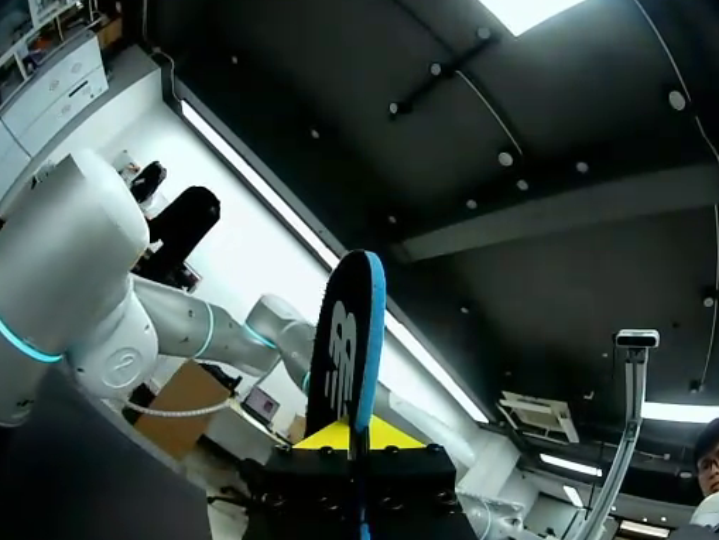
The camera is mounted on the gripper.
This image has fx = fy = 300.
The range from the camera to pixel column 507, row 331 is 327.8 centimetres.
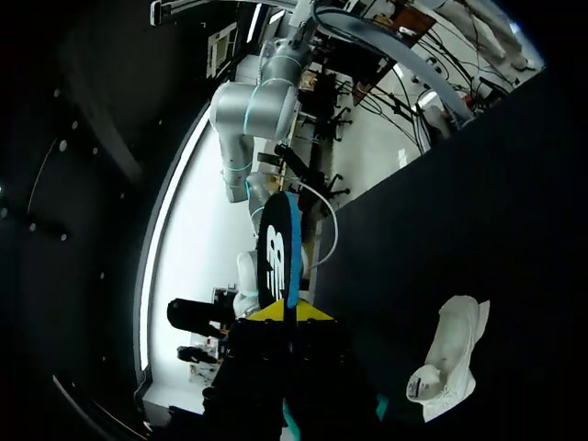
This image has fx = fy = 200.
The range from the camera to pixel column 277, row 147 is 246.5 centimetres.
